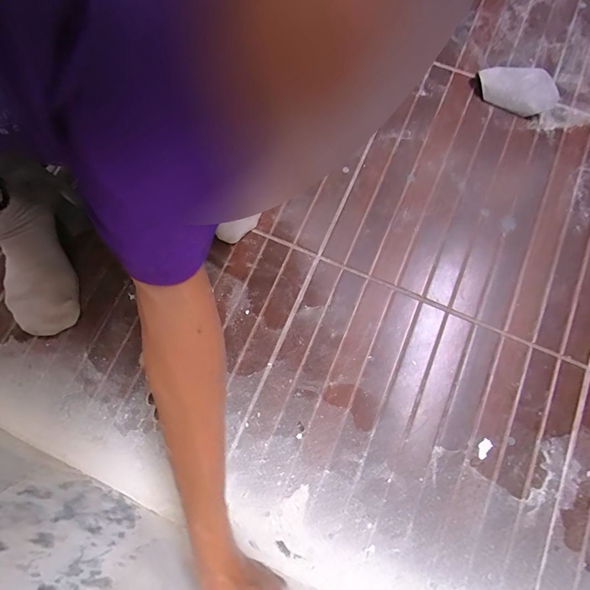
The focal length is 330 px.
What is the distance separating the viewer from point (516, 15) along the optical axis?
0.576 meters

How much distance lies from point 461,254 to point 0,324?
679mm

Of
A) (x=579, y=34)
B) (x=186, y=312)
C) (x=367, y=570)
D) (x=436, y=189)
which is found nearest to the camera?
(x=186, y=312)

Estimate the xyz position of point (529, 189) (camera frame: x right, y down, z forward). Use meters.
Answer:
(0.363, -0.163, 0.512)

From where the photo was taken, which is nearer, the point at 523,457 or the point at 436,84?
the point at 523,457

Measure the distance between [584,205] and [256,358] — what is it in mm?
545

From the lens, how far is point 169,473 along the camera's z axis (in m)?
0.427

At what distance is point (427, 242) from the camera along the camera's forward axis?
1.650ft

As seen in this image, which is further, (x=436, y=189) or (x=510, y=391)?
(x=436, y=189)

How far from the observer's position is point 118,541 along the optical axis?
33.7 cm

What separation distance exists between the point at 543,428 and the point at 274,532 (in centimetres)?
37.1

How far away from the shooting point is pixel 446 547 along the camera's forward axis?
15.83 inches

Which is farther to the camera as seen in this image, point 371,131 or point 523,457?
point 371,131

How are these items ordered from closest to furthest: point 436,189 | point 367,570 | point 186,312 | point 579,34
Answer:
point 186,312, point 367,570, point 436,189, point 579,34

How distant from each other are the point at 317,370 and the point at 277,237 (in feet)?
0.673

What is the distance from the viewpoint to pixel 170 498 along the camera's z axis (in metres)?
0.418

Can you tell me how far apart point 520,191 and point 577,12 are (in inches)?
14.70

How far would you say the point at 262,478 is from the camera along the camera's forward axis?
0.424m

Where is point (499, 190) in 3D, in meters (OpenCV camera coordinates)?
(0.322, -0.164, 0.523)

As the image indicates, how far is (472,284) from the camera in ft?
1.609

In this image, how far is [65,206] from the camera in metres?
0.480

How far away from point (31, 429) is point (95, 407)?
85mm

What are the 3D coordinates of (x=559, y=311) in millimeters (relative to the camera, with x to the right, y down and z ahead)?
(387, 24, 483)
